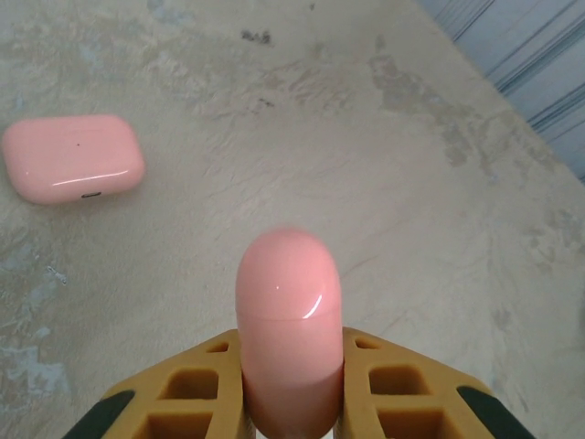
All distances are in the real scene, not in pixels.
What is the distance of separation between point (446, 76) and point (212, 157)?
0.345 m

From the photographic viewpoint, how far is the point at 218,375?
7.1 centimetres

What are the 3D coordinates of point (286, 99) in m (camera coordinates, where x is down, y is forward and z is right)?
(-0.095, 0.286, -0.002)

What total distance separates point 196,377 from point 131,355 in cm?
11.0

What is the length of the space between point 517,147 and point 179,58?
40.5 centimetres

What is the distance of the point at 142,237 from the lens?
0.189 m

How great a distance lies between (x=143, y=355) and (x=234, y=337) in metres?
0.102

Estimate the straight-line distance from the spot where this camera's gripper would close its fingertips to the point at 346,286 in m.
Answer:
0.144

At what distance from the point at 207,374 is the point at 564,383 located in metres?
0.335

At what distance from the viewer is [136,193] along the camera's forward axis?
7.79 inches

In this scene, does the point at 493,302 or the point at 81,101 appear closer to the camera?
the point at 81,101

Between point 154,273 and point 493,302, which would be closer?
point 154,273

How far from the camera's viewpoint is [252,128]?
0.257 m

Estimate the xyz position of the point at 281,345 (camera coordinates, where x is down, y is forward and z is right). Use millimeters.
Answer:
(23, 65, -1)

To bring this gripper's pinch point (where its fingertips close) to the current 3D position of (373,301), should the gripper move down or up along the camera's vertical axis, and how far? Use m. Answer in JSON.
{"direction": "down", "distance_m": 0.022}

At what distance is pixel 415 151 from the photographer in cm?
33.4

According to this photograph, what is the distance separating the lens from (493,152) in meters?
0.402

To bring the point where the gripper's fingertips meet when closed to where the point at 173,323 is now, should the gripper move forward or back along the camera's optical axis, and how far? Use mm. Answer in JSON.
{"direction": "forward", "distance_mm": 83}

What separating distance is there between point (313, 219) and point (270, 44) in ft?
0.550

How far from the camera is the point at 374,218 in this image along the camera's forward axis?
0.271 metres

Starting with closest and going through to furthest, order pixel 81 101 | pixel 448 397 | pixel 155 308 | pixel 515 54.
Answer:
pixel 448 397, pixel 155 308, pixel 81 101, pixel 515 54

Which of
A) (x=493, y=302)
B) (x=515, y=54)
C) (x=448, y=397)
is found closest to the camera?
(x=448, y=397)

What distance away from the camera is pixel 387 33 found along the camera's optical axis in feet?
1.363

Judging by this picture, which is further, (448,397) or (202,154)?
(202,154)

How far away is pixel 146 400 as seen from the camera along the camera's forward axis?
0.215 ft

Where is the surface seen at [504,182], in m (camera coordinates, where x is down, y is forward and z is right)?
(-0.038, 0.384, 0.234)

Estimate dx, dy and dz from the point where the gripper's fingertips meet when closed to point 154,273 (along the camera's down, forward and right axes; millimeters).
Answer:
(-5, 89, -70)
